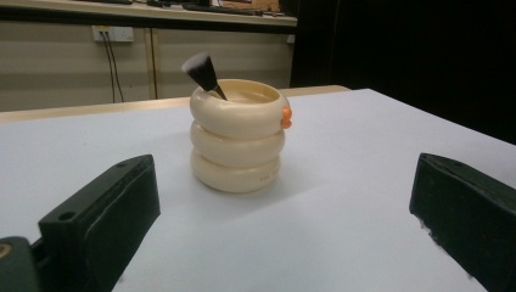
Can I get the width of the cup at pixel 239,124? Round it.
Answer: Close to 9 cm.
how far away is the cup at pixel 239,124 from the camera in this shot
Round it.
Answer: Somewhere near 24 cm.
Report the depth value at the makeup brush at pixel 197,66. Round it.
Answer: I'd estimate 23 cm.
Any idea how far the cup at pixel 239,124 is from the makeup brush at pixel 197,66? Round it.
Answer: About 6 cm.
